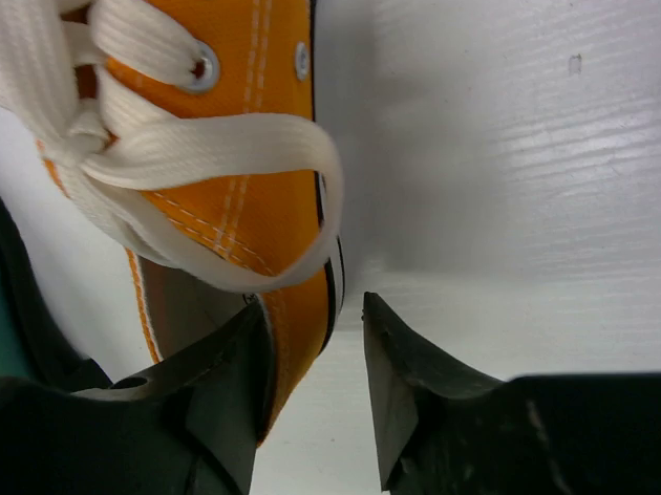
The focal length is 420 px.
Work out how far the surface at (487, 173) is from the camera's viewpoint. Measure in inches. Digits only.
5.3
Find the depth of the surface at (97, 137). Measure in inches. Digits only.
3.4
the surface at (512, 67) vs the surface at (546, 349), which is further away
surface at (546, 349)
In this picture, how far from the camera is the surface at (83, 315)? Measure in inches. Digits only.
8.8
